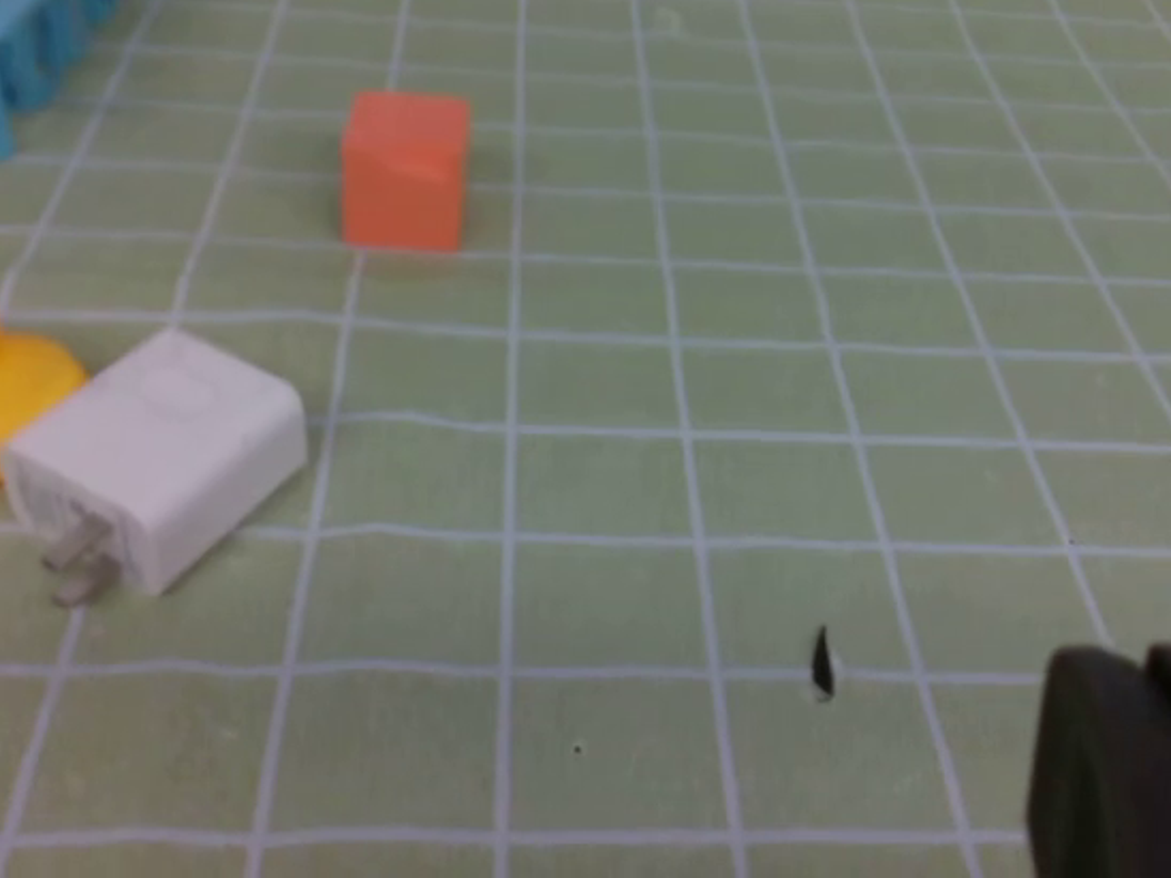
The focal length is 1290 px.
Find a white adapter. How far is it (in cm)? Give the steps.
Pixel: (142, 471)
Edges: (48, 543), (274, 378)
Size in pixels = sqrt((274 - 48)^2 + (543 - 378)^2) = 280 px
Physical size: about 6.7 cm
Distance from the camera = focal length * physical size / size in pixels = 1290 * 6.7 / 280 = 30.9 cm
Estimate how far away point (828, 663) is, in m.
0.316
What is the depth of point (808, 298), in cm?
43.3
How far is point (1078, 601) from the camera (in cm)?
34.1
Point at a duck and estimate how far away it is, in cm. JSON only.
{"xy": [5, 377], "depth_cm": 32.9}
